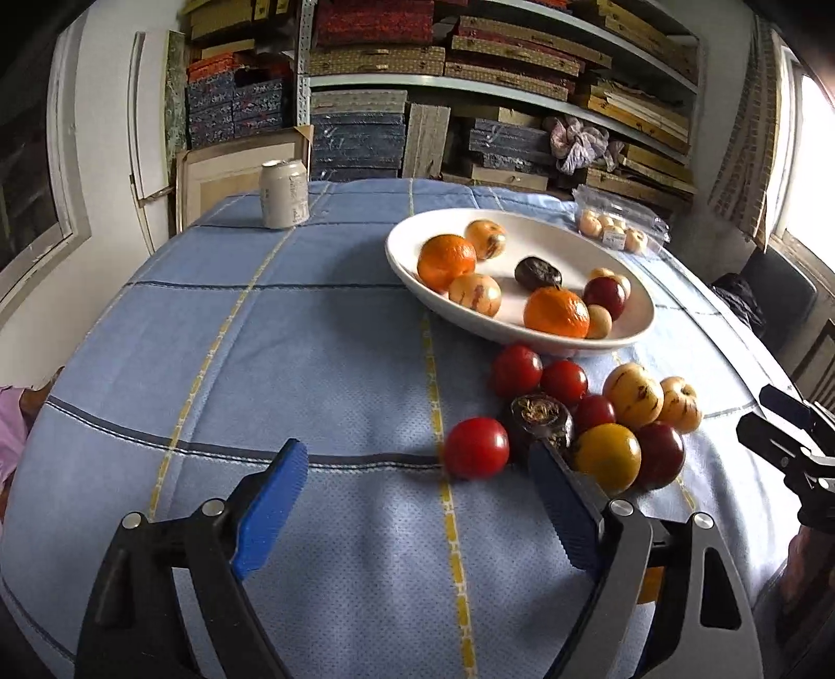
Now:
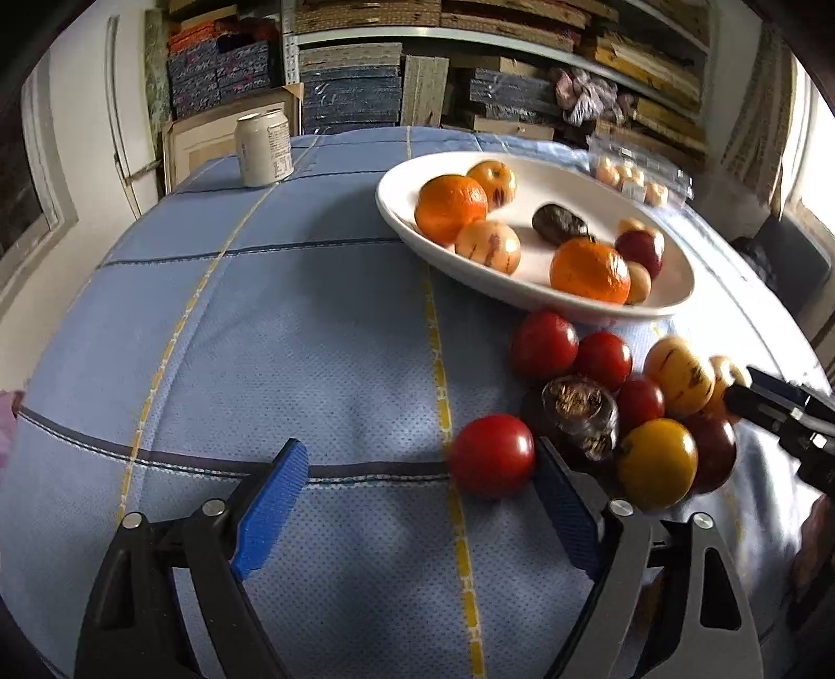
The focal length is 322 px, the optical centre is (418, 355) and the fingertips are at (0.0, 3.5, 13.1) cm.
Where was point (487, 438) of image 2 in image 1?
[471, 435]
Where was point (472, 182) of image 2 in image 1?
[464, 241]
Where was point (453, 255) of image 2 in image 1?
[446, 301]
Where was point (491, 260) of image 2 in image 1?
[477, 305]
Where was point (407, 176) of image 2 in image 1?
[411, 232]
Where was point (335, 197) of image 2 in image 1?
[348, 245]
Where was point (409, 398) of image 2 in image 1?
[410, 408]
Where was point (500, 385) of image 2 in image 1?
[483, 400]
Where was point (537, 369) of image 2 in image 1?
[509, 388]
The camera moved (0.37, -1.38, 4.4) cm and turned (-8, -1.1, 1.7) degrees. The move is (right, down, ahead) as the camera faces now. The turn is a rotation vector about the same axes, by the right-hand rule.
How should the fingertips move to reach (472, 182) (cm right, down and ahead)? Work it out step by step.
In image 1: (464, 241)
Lens distortion: too large to triangulate
Estimated depth ≈ 17.9 cm
Right of the camera ≈ 3.4 cm
Down from the camera ≈ -10.9 cm
Offset = (right, down, depth) - fingertips = (3.4, -10.9, 17.9) - (0.0, 3.5, 13.1) = (3.4, -14.4, 4.8) cm
If I closed now, would that point be between the fingertips? no
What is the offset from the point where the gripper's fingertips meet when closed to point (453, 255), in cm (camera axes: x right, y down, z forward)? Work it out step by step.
In image 1: (446, 301)
Lens distortion: small
Corrected for the turn = (446, 301) rotated by (8, 1.1, -1.7) degrees = (451, 252)
Parallax in y = 252 - 255 = -3 px, too small to triangulate
Estimated depth ≈ 14.6 cm
Right of the camera ≈ 1.6 cm
Down from the camera ≈ -4.7 cm
Offset = (right, down, depth) - fingertips = (1.6, -4.7, 14.6) - (0.0, 3.5, 13.1) = (1.6, -8.2, 1.5) cm
If I closed now, would that point be between the fingertips? no
